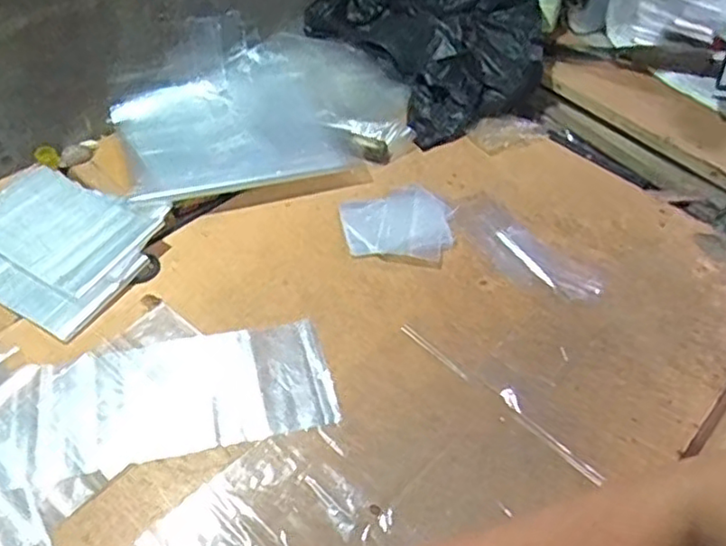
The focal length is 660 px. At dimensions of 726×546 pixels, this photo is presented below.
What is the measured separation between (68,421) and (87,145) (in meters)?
0.360

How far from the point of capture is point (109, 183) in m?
0.728

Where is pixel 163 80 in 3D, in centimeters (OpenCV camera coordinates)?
(-24.0, -23.1, 79.9)

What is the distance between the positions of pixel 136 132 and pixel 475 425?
0.504 meters

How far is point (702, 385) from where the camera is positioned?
0.610 meters

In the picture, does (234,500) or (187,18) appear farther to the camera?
(187,18)

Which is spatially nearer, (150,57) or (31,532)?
(31,532)

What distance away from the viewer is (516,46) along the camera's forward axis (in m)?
0.848

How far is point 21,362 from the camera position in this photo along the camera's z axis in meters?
0.575

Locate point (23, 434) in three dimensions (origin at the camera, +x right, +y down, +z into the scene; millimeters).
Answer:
(-272, 129, 530)

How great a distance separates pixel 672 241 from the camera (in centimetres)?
73.3

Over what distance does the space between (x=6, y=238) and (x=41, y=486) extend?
27.9 cm

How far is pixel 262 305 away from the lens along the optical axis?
0.644 meters

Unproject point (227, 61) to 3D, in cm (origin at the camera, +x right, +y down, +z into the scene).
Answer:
(-17.1, -26.5, 83.2)

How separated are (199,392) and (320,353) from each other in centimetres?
11.3

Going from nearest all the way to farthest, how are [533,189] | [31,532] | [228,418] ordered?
[31,532], [228,418], [533,189]

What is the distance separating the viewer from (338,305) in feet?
2.137

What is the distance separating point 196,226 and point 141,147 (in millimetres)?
130

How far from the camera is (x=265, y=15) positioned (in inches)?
33.31

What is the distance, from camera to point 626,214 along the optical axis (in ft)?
2.517

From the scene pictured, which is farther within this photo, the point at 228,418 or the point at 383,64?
the point at 383,64

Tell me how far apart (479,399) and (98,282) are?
0.371 metres

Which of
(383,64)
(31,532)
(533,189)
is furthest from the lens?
(383,64)
